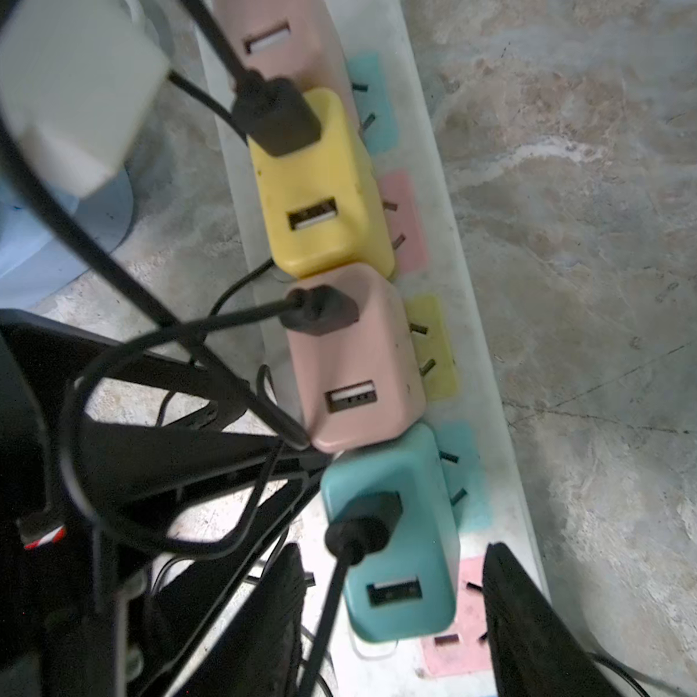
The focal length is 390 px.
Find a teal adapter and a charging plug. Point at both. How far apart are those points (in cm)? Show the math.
Teal adapter: at (401, 586), depth ~ 9.2 cm
Charging plug: at (273, 114), depth ~ 8.4 cm
Difference in the image plane ~ 10.3 cm
Depth difference = 9.2 - 8.4 = 0.8 cm
Total distance = sqrt(difference in the image plane**2 + depth difference**2) = sqrt(10.3**2 + 0.8**2) = 10.3 cm
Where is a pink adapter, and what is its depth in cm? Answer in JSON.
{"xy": [358, 378], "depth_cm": 9.2}
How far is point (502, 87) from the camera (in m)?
0.166
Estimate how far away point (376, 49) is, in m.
0.141
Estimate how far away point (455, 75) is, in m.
0.169
